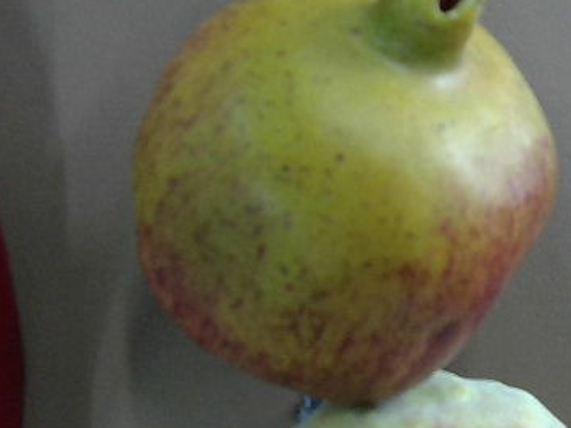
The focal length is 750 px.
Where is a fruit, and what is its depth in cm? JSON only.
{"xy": [345, 159], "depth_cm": 11.0}
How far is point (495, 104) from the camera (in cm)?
12.1
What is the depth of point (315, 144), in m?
0.11
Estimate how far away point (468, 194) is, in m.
0.11
